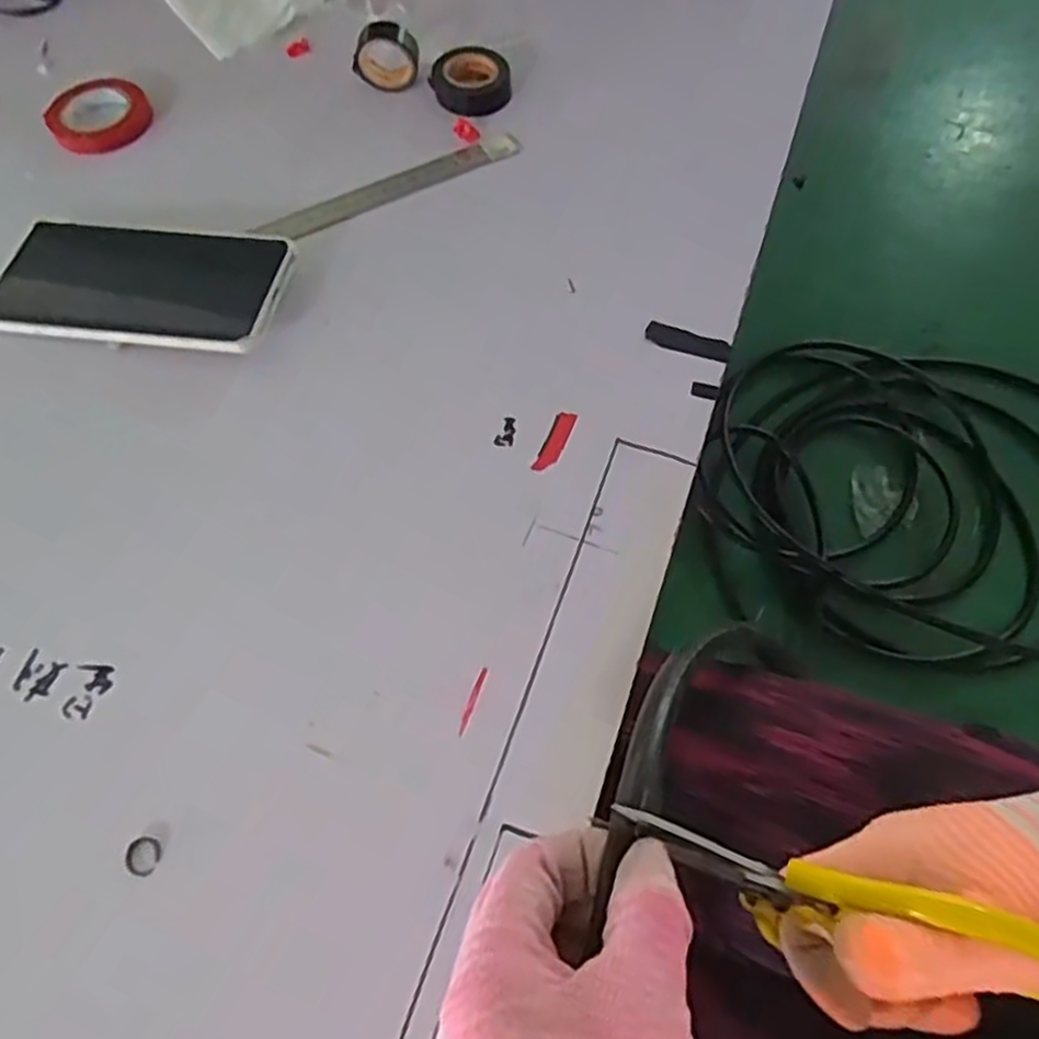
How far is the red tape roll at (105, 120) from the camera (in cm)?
52.4
